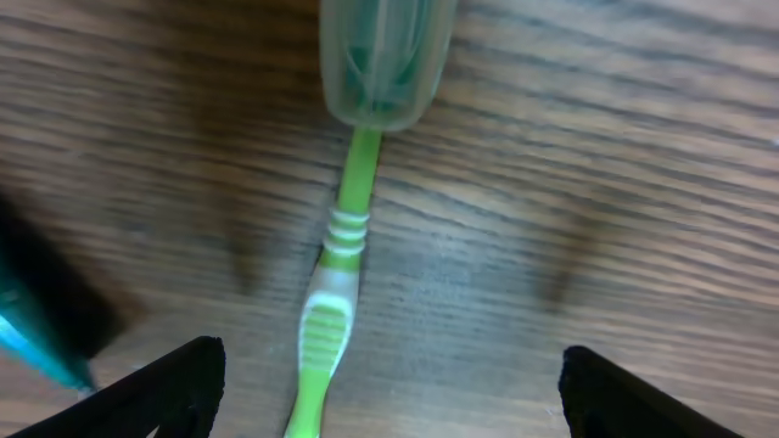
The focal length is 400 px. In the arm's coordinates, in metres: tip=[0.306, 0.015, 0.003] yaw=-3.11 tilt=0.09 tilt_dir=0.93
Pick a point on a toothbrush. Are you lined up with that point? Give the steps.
Toothbrush: at (335, 303)
Spot straight below the gripper: (390, 319)
Offset right in the image ≈ -0.012 m
Offset up in the image ≈ 0.015 m
Image right, in the arm's axes = (cos(yaw), sin(yaw)) = (cos(-3.11), sin(-3.11)) = (-1.000, -0.032)
Image up, in the arm's axes = (-sin(yaw), cos(yaw)) = (0.032, -1.000)
Move = offset right × image right + offset up × image up = -0.012 × (-1.000, -0.032) + 0.015 × (0.032, -1.000) = (0.012, -0.015) m
Target = tip + move = (0.306, 0.015) + (0.012, -0.015) = (0.318, 0.000) m
Length of the move = √(0.012² + (-0.015)²) = 0.019 m
Lined up (within 0.02 m)? 0.019 < 0.02, so yes
